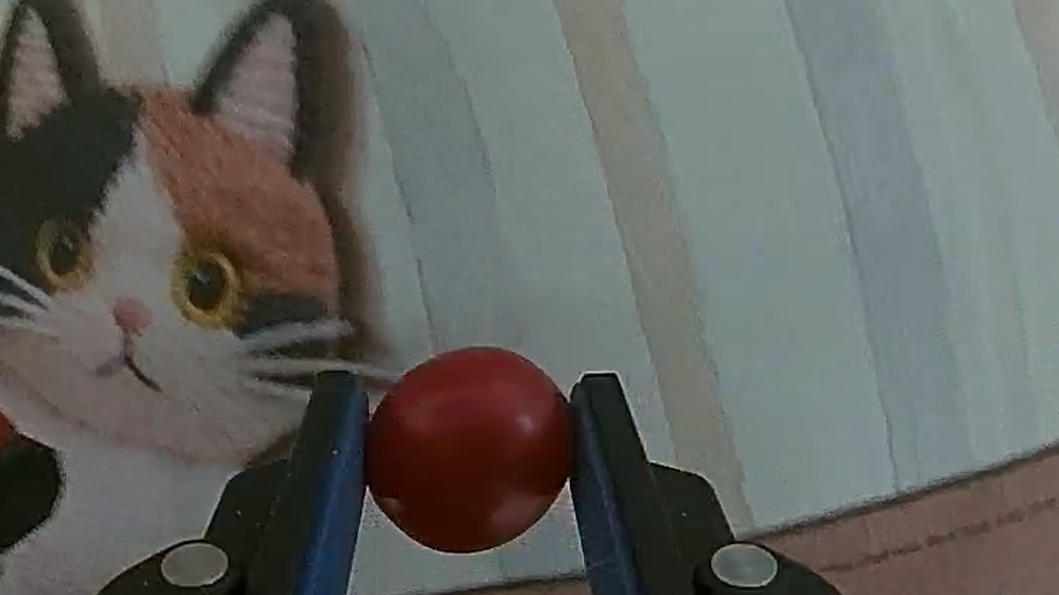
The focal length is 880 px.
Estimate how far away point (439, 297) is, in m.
0.174
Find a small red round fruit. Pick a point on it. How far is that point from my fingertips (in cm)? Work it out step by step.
Where the fingertips would meet: pixel (468, 416), depth ≈ 12.9 cm
Small red round fruit: pixel (474, 437), depth ≈ 10.7 cm
Forward = object depth − fingertip depth = 10.7 − 12.9 = -2.2 cm
Right of the fingertips ≈ 0.1 cm
Down from the fingertips ≈ -0.3 cm
Straight-line distance = √(forward² + right² + down²) = √((-2.2)² + 0.1² + (-0.3)²) = 2.2 cm
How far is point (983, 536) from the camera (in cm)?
14.9
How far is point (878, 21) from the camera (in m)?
0.155
